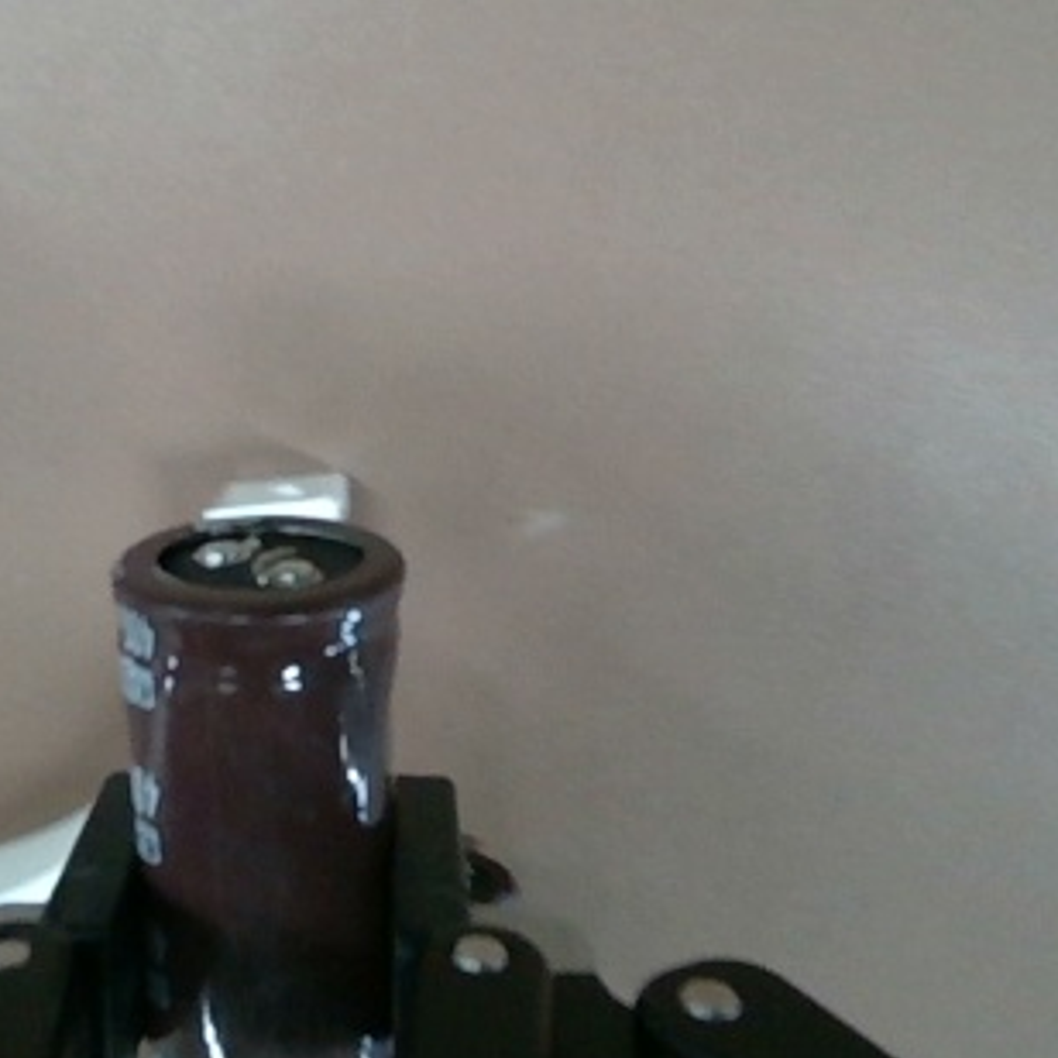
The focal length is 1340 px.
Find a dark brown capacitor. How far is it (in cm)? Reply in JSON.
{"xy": [252, 729], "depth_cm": 12.5}
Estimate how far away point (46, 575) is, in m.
0.288
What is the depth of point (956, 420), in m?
0.279
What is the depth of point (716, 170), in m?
0.270
